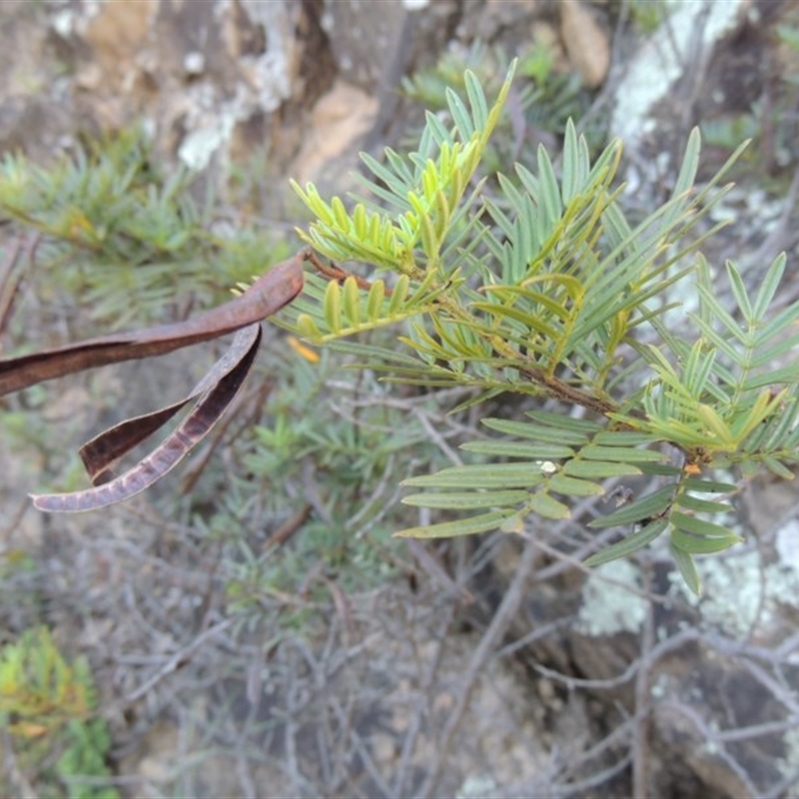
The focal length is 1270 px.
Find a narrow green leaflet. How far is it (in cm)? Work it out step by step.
Position in the image: (456, 526)
Opposite edges: (395, 536), (511, 514)
Span in the image = √((511 - 395)² + (536 - 514)²) = 118 px
Real span ≈ 3.0 cm
Depth = focal length · real span / span in the image = 1270 · 3.0 / 118 = 32.3 cm
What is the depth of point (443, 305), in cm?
32.7
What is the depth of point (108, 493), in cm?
31.4
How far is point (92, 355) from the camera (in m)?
0.299
